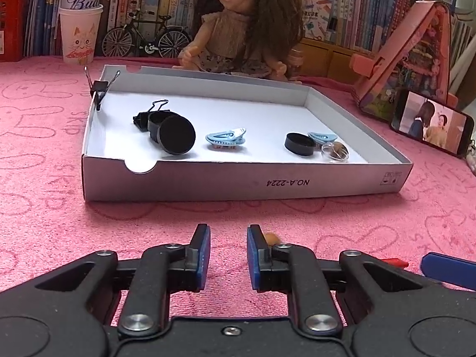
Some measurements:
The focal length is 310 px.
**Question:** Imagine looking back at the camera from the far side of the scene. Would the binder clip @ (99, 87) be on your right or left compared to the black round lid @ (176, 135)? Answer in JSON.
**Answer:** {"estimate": "right"}

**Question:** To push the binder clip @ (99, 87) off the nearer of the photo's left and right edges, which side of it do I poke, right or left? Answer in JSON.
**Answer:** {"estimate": "right"}

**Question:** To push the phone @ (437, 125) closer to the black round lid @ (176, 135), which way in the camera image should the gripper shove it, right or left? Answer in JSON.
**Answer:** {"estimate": "left"}

